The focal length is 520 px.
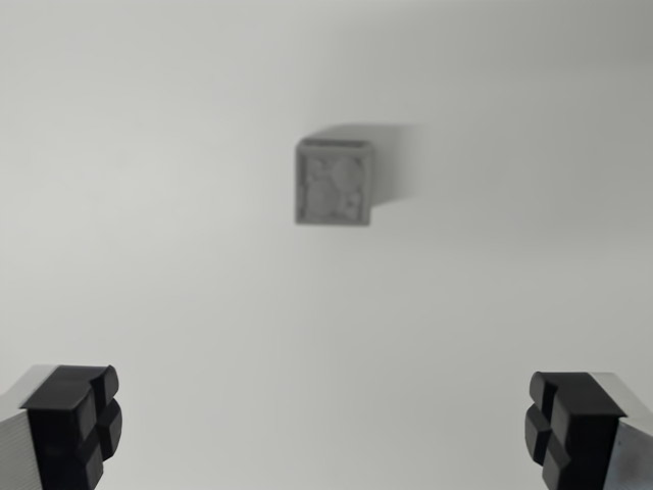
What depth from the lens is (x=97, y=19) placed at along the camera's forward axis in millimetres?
376

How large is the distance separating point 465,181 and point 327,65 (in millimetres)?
138

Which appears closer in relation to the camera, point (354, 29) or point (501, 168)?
point (354, 29)

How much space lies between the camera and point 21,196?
412mm

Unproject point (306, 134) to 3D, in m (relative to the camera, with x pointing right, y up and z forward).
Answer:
(-0.022, 0.086, 0.396)

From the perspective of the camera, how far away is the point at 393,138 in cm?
39.6

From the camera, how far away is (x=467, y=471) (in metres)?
0.478

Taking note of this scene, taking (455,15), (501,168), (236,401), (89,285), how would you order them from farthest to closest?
(236,401) → (89,285) → (501,168) → (455,15)

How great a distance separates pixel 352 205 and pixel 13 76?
272 mm

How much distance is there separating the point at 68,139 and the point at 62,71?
4.9 centimetres

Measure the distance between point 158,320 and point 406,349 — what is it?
0.698 ft

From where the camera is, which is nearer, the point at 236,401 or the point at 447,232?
the point at 447,232

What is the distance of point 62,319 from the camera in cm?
44.1

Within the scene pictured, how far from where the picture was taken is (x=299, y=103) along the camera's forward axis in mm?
390

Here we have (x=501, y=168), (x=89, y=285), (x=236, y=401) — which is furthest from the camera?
(x=236, y=401)

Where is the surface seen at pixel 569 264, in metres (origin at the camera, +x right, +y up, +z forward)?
(0.191, -0.015, 0.423)

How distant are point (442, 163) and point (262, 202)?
0.144 metres

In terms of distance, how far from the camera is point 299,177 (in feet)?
1.161

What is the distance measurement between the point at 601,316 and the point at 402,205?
7.62 inches

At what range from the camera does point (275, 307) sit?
43.6cm

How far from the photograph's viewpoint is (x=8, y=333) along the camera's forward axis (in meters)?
0.445

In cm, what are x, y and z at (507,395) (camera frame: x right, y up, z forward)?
(15.1, -13.1, 45.6)

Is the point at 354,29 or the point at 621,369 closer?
the point at 354,29
